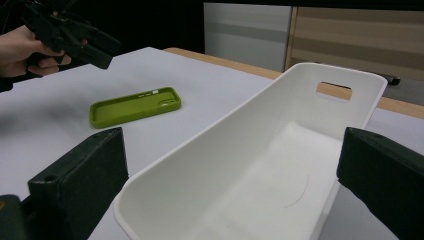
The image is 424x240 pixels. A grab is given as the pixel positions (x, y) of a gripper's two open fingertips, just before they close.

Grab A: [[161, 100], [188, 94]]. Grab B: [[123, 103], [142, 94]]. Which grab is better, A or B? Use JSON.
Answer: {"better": "A", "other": "slips"}

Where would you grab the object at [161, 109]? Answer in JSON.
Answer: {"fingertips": [[166, 99], [184, 96]]}

